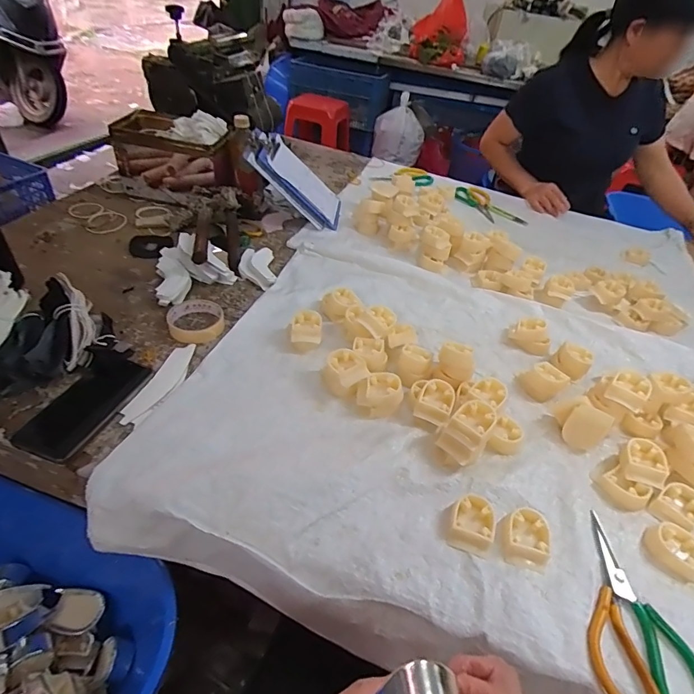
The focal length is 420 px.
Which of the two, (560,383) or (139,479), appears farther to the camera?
(560,383)

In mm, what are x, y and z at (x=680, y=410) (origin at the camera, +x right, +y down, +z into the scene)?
(488, 93, 618)

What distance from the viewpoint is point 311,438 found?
53.4cm

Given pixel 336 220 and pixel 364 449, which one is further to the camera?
pixel 336 220

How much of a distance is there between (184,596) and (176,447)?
2.039 feet

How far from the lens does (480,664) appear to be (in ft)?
0.93

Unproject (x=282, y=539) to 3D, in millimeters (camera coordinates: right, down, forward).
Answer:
(-68, 202, 444)

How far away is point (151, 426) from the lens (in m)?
0.52

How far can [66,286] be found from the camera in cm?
57.9

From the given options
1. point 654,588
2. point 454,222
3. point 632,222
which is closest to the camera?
point 654,588

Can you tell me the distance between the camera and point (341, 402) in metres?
0.59

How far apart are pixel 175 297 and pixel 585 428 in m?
0.65

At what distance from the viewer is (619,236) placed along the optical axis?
1.17 m

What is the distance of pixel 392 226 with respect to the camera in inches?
37.24

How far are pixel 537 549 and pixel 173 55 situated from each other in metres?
1.30

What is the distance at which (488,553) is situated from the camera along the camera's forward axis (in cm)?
45.7

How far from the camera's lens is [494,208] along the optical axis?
1.19 m

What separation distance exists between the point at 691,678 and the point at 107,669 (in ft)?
2.03

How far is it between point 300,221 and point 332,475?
0.66 m

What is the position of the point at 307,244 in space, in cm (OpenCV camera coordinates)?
(-8.2, -21.1, 87.3)

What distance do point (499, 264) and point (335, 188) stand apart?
0.53 meters

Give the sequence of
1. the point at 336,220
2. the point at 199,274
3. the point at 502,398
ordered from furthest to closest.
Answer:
the point at 336,220 → the point at 199,274 → the point at 502,398

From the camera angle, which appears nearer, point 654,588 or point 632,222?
point 654,588
